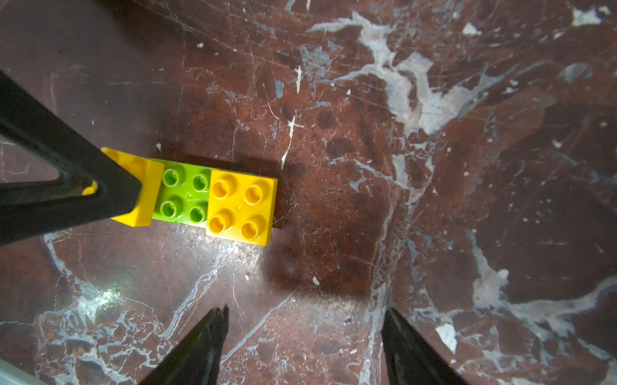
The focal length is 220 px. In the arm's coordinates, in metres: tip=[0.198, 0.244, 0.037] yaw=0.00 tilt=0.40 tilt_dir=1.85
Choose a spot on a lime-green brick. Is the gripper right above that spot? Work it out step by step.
Lime-green brick: pixel (185, 196)
Where the gripper would land: (309, 281)
Offset right in the picture: about -0.065 m
Offset up in the picture: about 0.047 m
Picture right, in the arm's axes = (cos(yaw), sin(yaw)) = (cos(0.00), sin(0.00)) = (1.000, 0.000)
Picture up, in the arm's axes = (-sin(yaw), cos(yaw)) = (0.000, 1.000)
Move = offset right * picture right + offset up * picture up = -0.065 * (1.000, 0.000) + 0.047 * (0.000, 1.000) = (-0.065, 0.047) m
Target = tip + move = (0.198, 0.244) + (-0.065, 0.047) = (0.133, 0.291) m
Length of the move = sqrt((-0.065)^2 + 0.047^2) = 0.080 m
Lined up (within 0.02 m)? 0.080 >= 0.02, so no
